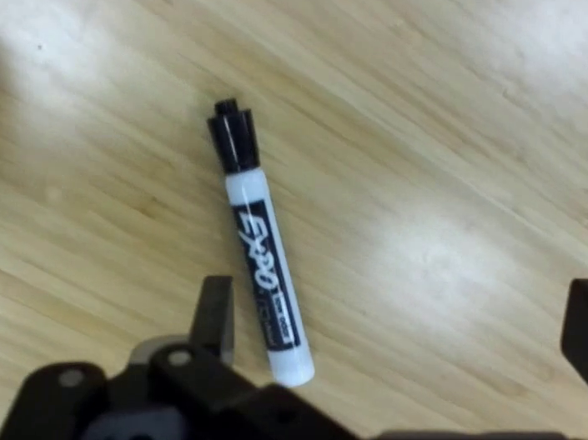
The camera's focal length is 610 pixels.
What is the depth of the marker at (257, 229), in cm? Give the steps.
Physical size ≈ 12.0 cm
Opposite edges: (225, 100), (297, 385)
Apparent size = √((297 − 225)² + (385 − 100)²) = 294 px
Distance = focal length × physical size / apparent size = 610 × 12.0 / 294 = 24.9 cm
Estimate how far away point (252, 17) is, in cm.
24.4
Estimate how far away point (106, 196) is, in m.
0.245
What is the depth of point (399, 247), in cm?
27.7
